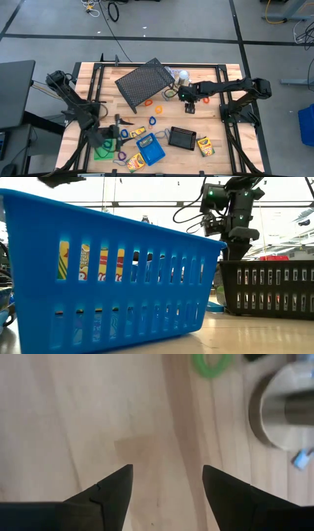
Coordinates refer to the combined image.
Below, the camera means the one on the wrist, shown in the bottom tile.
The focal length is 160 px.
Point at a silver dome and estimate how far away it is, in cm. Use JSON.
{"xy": [281, 408], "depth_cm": 17.0}
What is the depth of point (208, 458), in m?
0.187
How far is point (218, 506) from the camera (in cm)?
8.5
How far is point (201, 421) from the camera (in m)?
0.179
